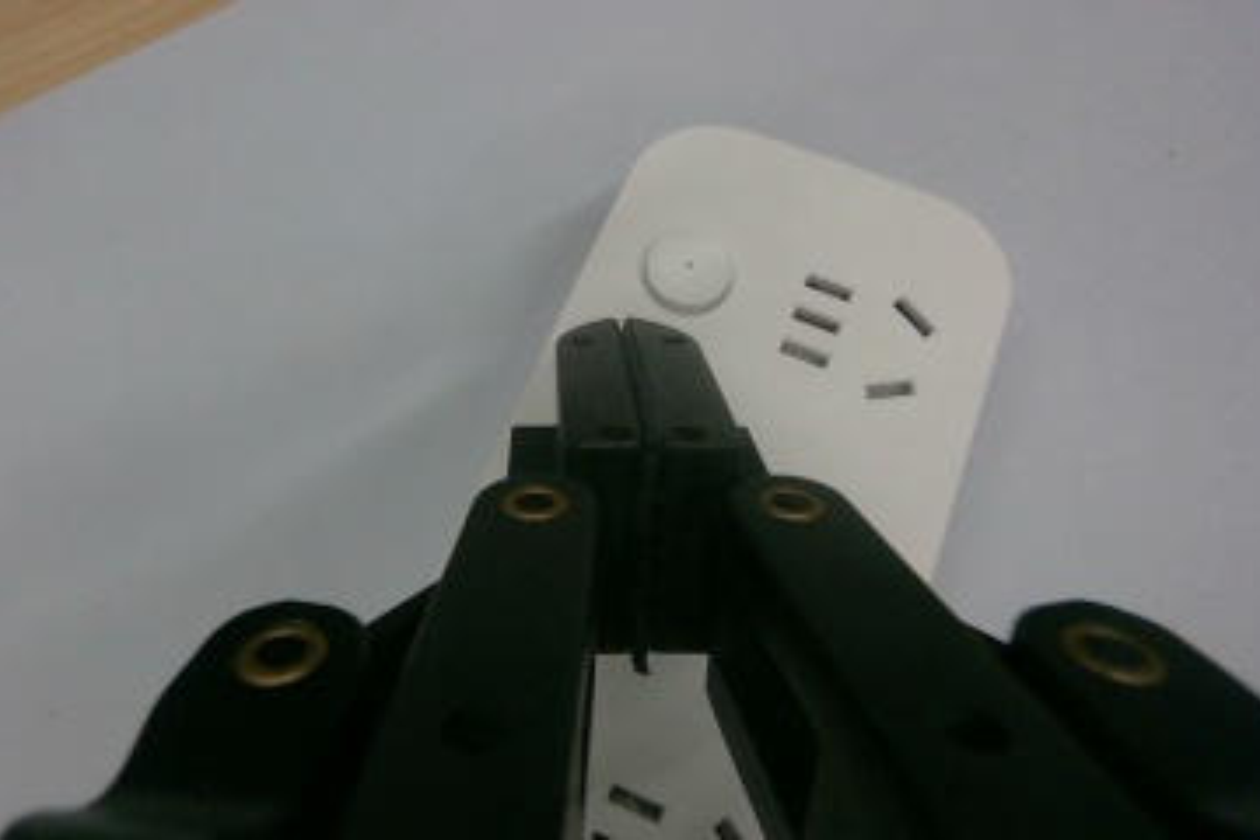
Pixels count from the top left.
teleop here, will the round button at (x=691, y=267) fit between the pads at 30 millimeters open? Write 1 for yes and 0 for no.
1
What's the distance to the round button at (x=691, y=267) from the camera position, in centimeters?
12.7 centimeters.
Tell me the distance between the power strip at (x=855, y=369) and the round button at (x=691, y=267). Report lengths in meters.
0.031 meters.
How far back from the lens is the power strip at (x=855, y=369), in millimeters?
122 millimeters.
